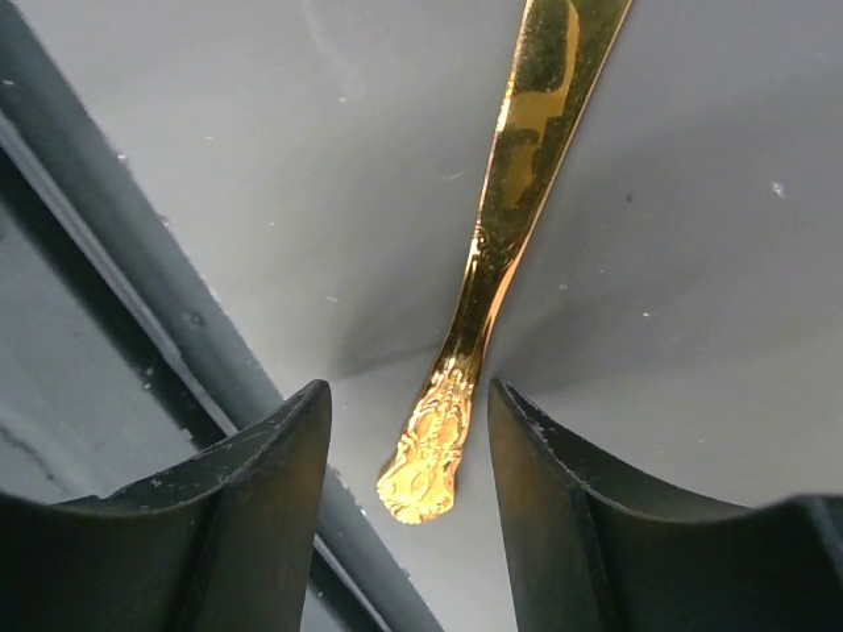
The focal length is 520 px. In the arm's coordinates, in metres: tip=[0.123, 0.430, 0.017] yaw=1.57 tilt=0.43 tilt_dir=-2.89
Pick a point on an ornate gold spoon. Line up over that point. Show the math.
Ornate gold spoon: at (567, 36)
Going straight down, the gripper lands at: (410, 380)
Gap right in the image ≈ 0.033 m
Gap up in the image ≈ 0.090 m
Image right, in the arm's axes = (cos(yaw), sin(yaw)) = (cos(1.57), sin(1.57)) = (0.001, 1.000)
Image up, in the arm's axes = (-sin(yaw), cos(yaw)) = (-1.000, 0.001)
Move = gap right · image right + gap up · image up = 0.033 · (0.001, 1.000) + 0.090 · (-1.000, 0.001) = (-0.090, 0.033) m
New position = tip + move = (0.123, 0.430) + (-0.090, 0.033) = (0.033, 0.463) m
Length of the move = √((-0.090)² + 0.033²) = 0.096 m
Lined up before moving (within 0.02 m)? 0.096 ≥ 0.02, so no
